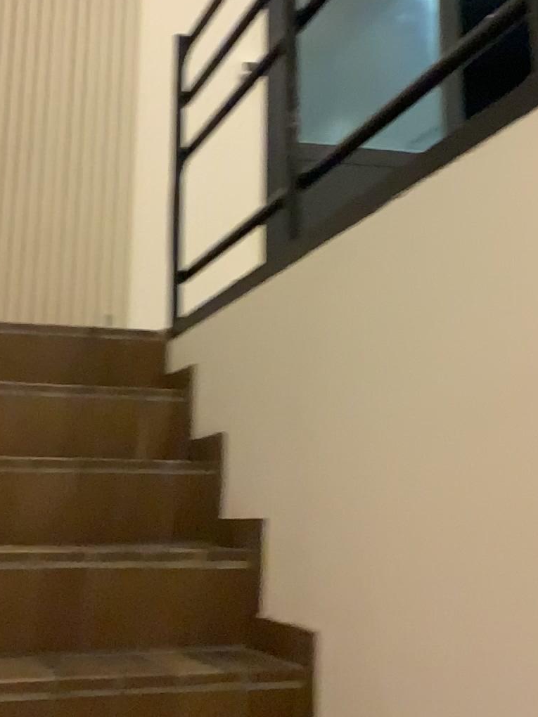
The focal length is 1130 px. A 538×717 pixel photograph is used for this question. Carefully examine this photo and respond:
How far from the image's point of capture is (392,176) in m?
1.75

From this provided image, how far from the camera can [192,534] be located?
8.07ft

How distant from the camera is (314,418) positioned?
198 centimetres

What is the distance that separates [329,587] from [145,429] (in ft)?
3.02

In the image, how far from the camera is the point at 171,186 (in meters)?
3.19

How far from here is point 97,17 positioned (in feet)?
14.4

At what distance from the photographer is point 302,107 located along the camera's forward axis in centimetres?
447

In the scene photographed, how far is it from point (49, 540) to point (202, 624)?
0.36 m

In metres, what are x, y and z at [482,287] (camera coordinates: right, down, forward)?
(0.28, -0.09, 1.49)

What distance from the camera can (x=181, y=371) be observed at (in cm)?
293

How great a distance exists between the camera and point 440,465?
1556 mm

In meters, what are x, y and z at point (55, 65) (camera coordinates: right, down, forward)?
(-0.83, -1.14, 4.31)

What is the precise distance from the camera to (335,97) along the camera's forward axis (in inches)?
179

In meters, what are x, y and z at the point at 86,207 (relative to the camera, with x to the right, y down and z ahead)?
(-0.69, -0.57, 4.23)
